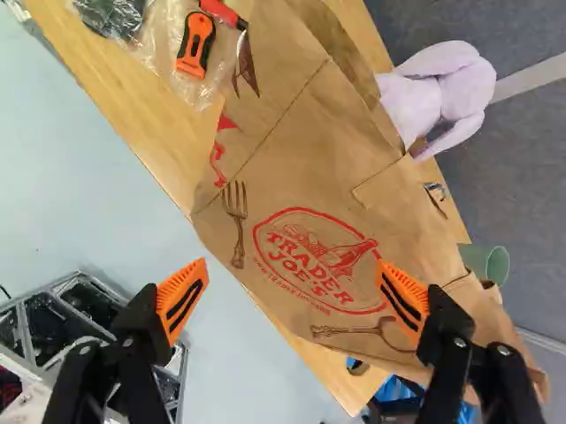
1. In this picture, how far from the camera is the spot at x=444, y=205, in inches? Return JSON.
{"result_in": 23.8}
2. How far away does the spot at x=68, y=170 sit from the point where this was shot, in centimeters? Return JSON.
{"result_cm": 79.7}
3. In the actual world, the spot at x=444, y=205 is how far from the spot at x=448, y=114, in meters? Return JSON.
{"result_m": 0.290}
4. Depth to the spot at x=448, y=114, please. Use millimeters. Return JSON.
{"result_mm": 406}
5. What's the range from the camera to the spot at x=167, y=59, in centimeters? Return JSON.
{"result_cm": 34.7}
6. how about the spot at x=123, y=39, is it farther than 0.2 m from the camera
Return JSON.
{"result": true}
